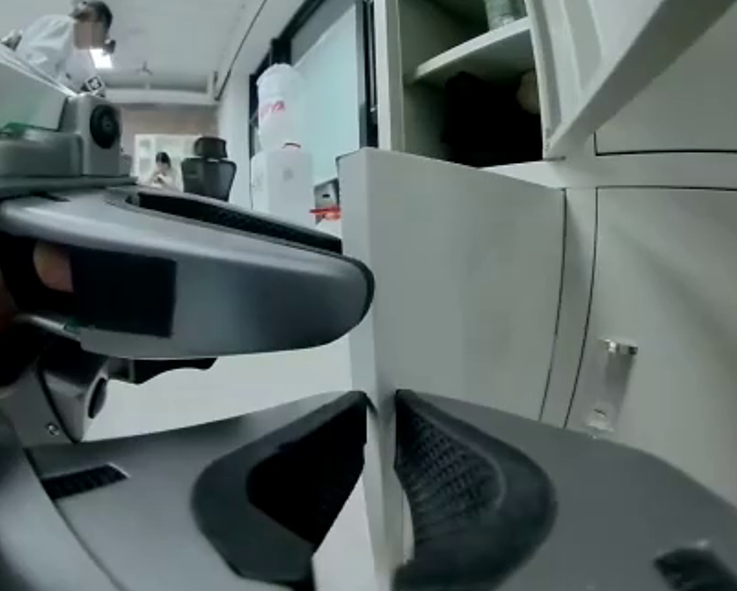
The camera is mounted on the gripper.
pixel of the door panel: [468, 279]
